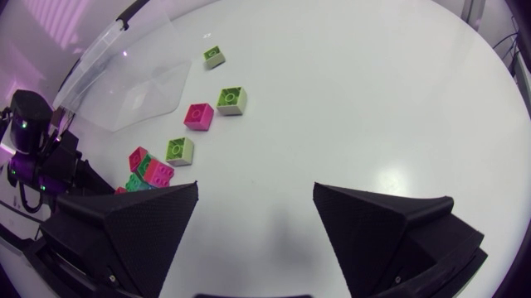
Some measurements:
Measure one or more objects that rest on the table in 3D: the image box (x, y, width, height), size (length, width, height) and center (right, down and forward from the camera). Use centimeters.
1. light green toy block: [166, 137, 28, 29], [3.7, 3.6, 2.3], [-11.1, 0.5, 23.4] cm
2. light green toy block: [217, 87, 30, 29], [3.7, 3.5, 2.0], [-4.3, -6.3, 24.4] cm

